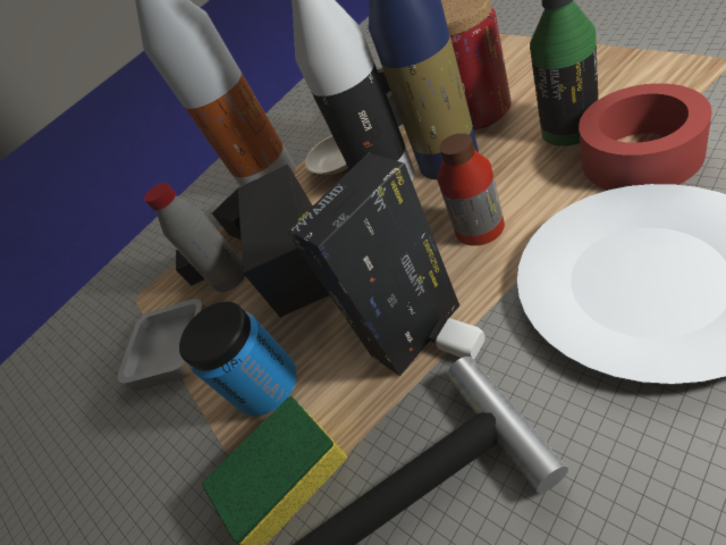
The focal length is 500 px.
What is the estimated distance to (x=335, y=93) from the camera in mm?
518

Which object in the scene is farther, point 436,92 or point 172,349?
point 172,349

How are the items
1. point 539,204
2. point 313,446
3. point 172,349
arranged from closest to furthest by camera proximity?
point 313,446
point 539,204
point 172,349

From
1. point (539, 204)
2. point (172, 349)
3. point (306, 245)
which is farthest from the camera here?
point (172, 349)

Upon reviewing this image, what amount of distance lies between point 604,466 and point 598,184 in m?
0.285

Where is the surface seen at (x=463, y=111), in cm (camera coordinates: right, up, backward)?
(11.2, 17.9, -55.3)

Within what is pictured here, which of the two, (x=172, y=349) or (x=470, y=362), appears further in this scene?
(x=172, y=349)

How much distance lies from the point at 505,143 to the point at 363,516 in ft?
1.471

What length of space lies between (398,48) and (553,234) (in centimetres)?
23.5

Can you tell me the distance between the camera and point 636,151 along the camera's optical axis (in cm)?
45.2

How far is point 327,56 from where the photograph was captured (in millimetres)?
490

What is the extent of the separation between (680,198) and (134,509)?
57.4 cm

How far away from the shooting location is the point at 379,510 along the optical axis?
35.6cm

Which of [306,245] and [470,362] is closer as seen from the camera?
[306,245]

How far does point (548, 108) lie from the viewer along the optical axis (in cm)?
53.7

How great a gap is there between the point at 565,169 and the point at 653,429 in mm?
293

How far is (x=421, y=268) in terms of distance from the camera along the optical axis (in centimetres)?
41.1

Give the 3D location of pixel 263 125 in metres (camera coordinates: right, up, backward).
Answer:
(-0.135, 0.200, -0.676)

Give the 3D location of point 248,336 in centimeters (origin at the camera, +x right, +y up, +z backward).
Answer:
(-9.8, -5.5, -42.7)

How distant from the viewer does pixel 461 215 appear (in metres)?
0.487

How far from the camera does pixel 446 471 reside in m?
0.360

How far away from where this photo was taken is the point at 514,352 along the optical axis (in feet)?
1.385

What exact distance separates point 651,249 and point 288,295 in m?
0.349
